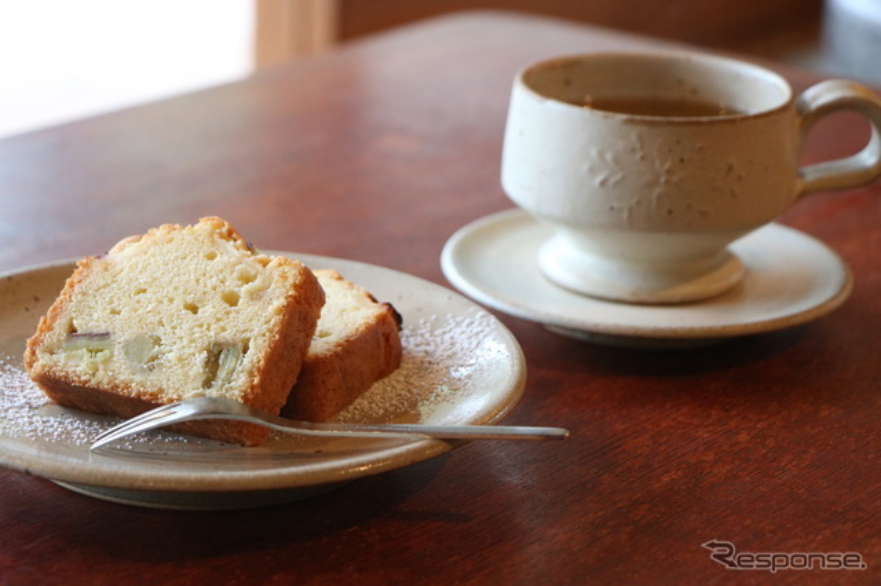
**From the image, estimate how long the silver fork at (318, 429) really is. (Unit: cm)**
12.6

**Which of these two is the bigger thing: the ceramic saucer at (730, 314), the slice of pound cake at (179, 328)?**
ceramic saucer

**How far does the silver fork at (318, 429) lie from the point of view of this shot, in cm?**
50.3

